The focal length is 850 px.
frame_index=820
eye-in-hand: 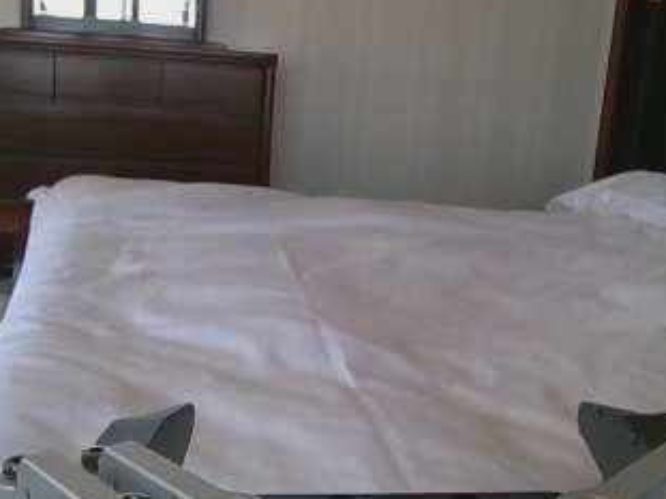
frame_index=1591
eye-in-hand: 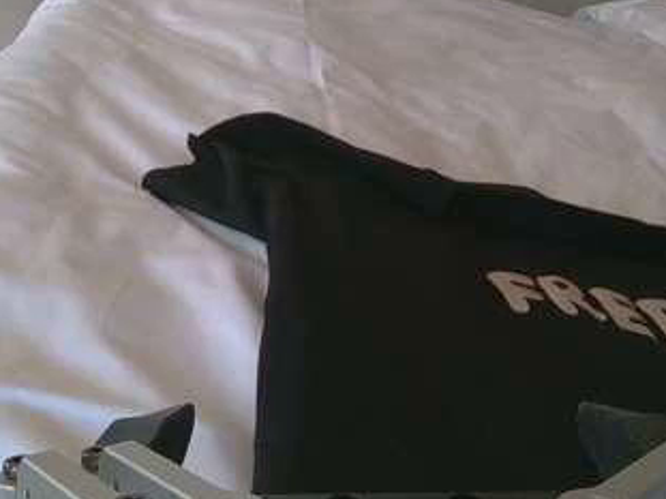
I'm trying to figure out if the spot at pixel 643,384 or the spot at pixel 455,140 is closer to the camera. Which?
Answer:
the spot at pixel 643,384
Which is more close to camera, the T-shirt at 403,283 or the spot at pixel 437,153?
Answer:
the T-shirt at 403,283
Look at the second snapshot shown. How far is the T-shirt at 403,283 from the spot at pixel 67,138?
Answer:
0.27 metres
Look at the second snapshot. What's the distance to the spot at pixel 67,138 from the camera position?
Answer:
0.59 metres
